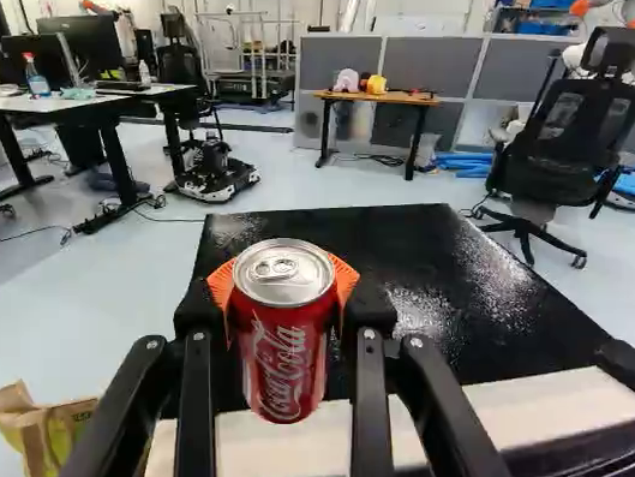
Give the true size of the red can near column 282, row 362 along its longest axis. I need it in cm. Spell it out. twelve centimetres
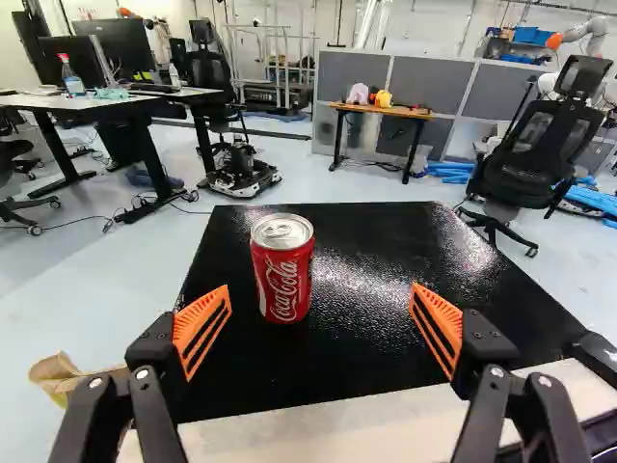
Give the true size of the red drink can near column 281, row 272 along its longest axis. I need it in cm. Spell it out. twelve centimetres
